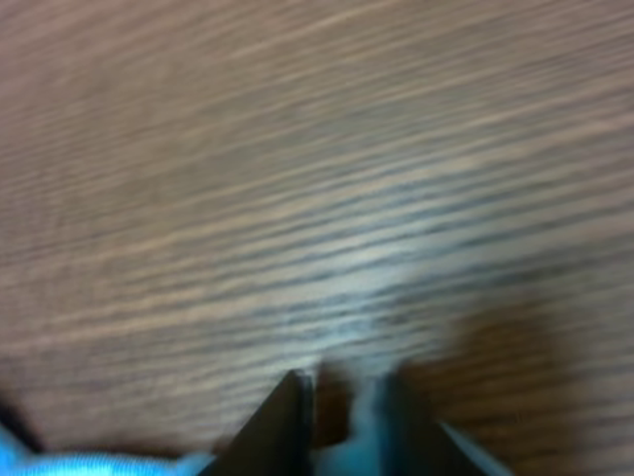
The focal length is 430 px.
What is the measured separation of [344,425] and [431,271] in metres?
0.043

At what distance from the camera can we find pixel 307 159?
0.399ft

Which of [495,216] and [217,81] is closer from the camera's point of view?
[495,216]

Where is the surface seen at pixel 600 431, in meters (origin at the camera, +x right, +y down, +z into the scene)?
(0.062, 0.042, 0.089)

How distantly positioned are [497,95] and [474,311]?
2.26 inches

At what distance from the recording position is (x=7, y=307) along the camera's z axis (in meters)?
0.137

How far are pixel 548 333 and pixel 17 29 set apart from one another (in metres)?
0.202

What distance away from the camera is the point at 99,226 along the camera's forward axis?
13.4cm

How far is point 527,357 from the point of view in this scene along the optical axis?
0.096 meters

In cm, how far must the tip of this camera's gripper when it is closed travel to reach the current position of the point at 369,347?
1.6

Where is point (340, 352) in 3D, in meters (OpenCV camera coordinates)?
(0.006, 0.029, 0.108)

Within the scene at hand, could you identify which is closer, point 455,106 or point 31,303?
point 455,106

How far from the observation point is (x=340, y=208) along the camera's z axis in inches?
4.56

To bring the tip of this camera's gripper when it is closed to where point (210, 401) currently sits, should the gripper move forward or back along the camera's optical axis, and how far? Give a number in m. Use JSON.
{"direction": "forward", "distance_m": 0.019}

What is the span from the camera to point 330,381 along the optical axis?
107 mm

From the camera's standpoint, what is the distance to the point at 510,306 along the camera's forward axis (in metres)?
0.100

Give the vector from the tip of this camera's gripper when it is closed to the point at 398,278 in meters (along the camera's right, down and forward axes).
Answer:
(0.015, -0.024, 0.013)

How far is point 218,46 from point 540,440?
5.56 inches

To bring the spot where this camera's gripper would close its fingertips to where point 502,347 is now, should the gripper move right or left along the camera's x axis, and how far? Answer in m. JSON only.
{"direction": "right", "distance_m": 0.038}

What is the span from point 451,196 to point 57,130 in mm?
129

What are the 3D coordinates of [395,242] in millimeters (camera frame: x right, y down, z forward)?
(21, 1, 110)

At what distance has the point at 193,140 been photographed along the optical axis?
0.435 ft

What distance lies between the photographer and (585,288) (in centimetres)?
9.6

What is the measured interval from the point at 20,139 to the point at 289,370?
122 millimetres

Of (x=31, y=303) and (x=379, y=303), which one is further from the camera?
(x=31, y=303)
